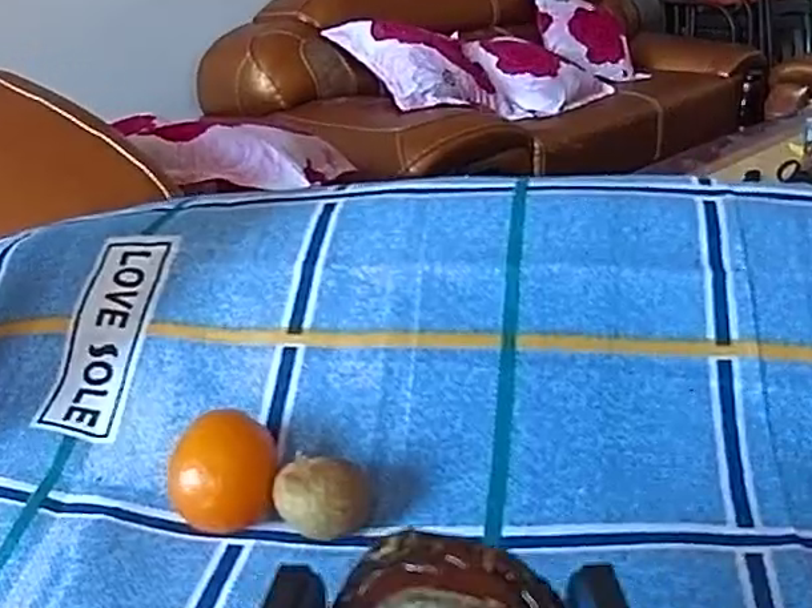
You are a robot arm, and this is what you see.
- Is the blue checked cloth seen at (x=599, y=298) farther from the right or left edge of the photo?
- left
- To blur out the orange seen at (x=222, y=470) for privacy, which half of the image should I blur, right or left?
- left
